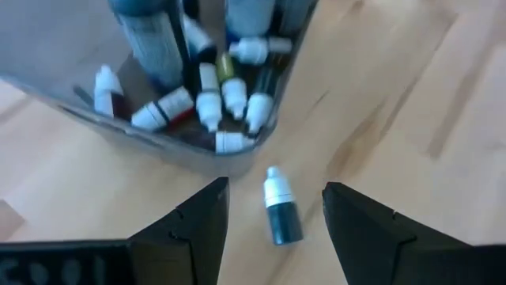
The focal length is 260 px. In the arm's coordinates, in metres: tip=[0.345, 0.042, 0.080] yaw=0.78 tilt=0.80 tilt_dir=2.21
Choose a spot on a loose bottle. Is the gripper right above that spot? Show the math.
Loose bottle: at (281, 207)
Where the gripper would land: (255, 218)
Error right in the picture: about 0.013 m
Error up in the picture: about 0.004 m
Picture right, in the arm's axes = (cos(yaw), sin(yaw)) = (cos(0.78), sin(0.78)) = (0.711, 0.703)
Picture up, in the arm's axes = (-sin(yaw), cos(yaw)) = (-0.703, 0.711)
Move = error right * picture right + error up * picture up = 0.013 * (0.711, 0.703) + 0.004 * (-0.703, 0.711) = (0.006, 0.012) m
Goal = tip + move = (0.345, 0.042) + (0.006, 0.012) = (0.351, 0.054) m
Distance to move = sqrt(0.006^2 + 0.012^2) = 0.013 m
Lined up (within 0.02 m)? 0.013 < 0.02, so yes
